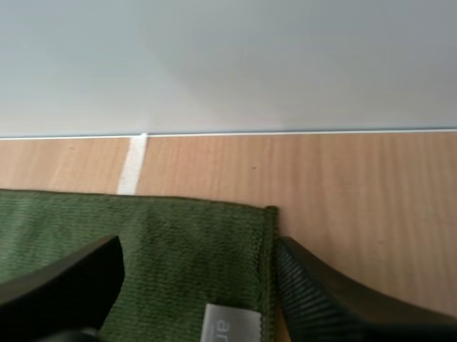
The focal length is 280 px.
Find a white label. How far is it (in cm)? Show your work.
Pixel: (228, 324)
Opposite edges: (203, 322), (261, 322)
Apparent size = 261 - 203 = 58 px
Actual size ≈ 2.6 cm
Depth = focal length · actual size / apparent size = 280 · 2.6 / 58 = 12.6 cm
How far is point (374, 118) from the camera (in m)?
0.121
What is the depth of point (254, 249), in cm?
12.5
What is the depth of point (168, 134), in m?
0.163
